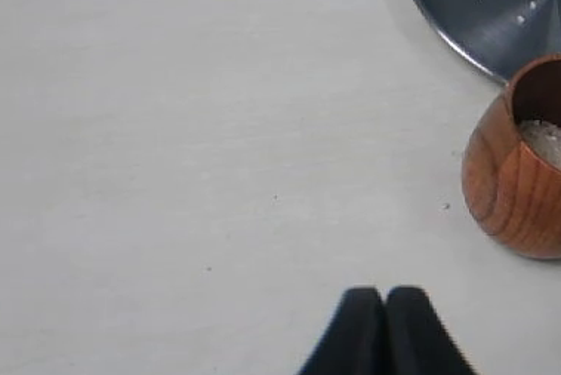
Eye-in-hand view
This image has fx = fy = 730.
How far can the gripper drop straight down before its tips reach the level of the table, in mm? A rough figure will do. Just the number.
188
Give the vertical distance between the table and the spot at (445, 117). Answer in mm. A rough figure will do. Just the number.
0
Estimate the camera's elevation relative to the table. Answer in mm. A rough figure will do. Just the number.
304
